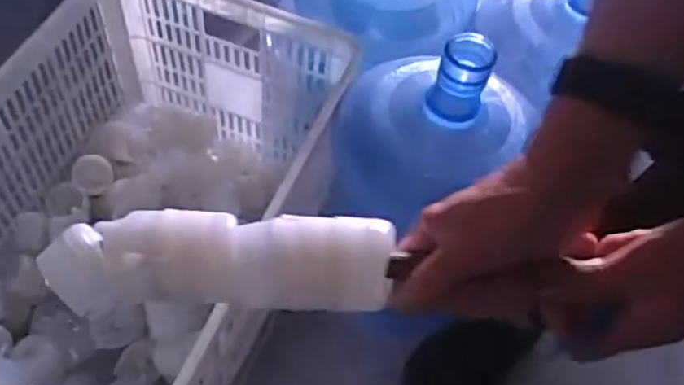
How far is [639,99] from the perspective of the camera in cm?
38.9

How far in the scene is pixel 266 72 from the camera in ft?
3.17

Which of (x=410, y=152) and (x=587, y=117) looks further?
(x=410, y=152)

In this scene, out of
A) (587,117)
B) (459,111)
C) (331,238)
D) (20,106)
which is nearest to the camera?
(587,117)

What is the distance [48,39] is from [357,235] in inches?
25.02

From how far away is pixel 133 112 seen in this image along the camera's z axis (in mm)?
1034

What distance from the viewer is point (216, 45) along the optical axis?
96.3 cm

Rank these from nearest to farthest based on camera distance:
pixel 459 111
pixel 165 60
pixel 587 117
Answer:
pixel 587 117 < pixel 459 111 < pixel 165 60

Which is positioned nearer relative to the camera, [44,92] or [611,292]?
[611,292]

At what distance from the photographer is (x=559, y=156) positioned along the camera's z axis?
370mm

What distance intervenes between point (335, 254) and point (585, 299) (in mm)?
145

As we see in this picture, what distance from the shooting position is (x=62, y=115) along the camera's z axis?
0.92 meters

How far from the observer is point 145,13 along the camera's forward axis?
3.170ft

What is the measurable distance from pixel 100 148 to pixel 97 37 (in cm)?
19.2

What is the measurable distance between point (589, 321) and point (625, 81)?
5.40 inches

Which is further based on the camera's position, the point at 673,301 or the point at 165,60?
the point at 165,60

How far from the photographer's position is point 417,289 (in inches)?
15.54

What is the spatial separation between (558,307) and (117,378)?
628 mm

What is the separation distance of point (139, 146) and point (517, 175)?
2.568ft

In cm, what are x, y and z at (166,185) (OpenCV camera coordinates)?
(-27.2, -1.2, 97.9)

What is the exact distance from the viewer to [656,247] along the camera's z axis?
0.37 m

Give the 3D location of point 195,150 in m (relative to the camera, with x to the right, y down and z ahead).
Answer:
(-0.253, -0.073, 1.087)

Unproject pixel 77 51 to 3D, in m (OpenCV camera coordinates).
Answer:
(-0.381, -0.203, 0.899)
